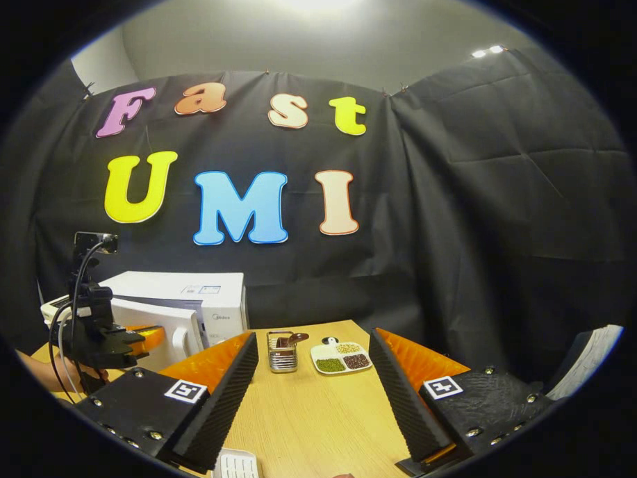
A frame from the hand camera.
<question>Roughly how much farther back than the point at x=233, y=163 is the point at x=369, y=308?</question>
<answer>Approx. 4.7 in.</answer>
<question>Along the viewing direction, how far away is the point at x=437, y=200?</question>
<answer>Approx. 31.7 in.</answer>
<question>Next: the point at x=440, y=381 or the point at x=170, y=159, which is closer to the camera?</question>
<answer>The point at x=440, y=381.</answer>
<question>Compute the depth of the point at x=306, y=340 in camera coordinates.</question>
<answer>Approx. 25.2 in.</answer>
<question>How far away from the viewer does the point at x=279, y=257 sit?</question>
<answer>Approx. 31.5 in.</answer>
